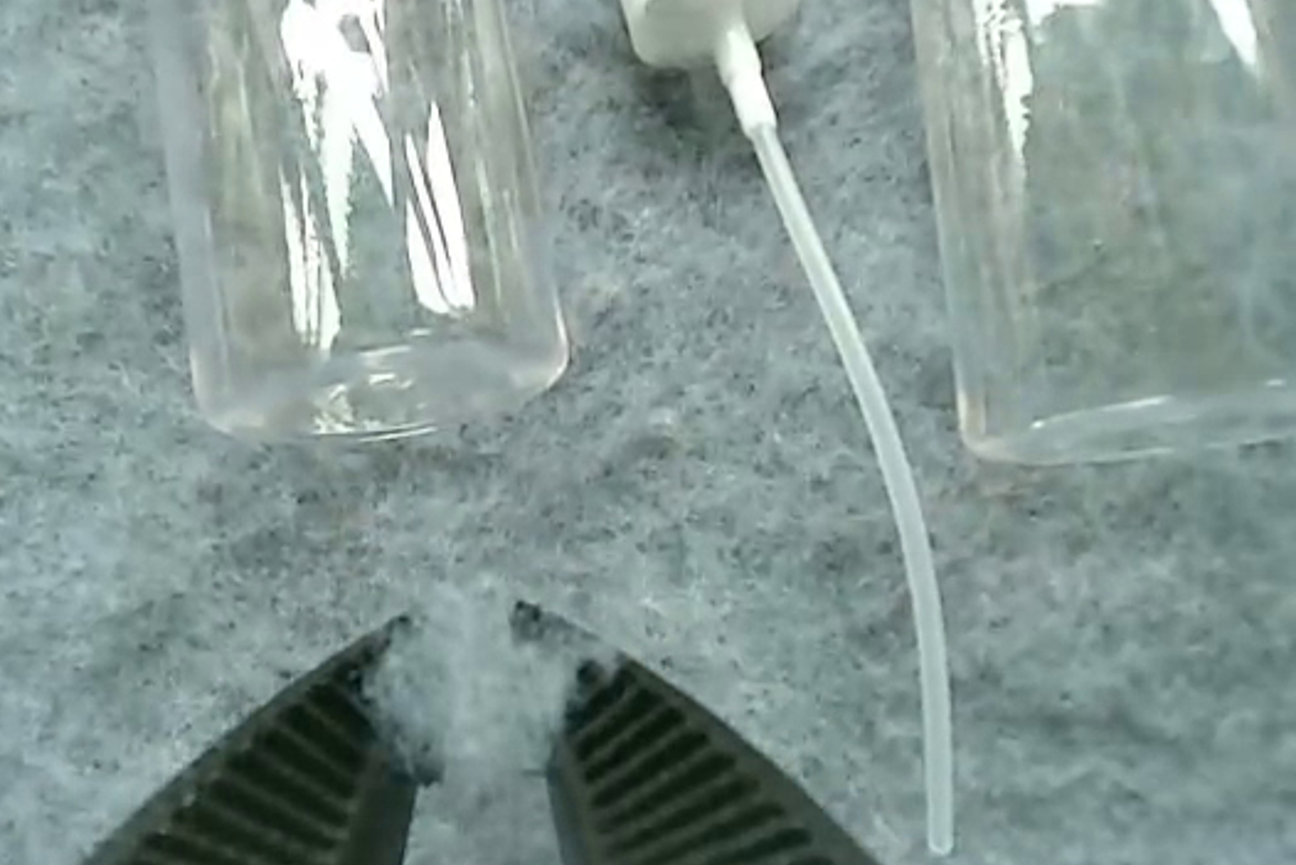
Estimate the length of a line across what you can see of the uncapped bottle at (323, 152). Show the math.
Physical size ≈ 4.9 cm
Endpoints: (168, 173), (525, 127)
Size in pixels = √((525 − 168)² + (173 − 127)²) = 360 px
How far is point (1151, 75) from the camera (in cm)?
13.8
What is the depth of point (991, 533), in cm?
14.1
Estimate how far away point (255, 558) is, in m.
0.144
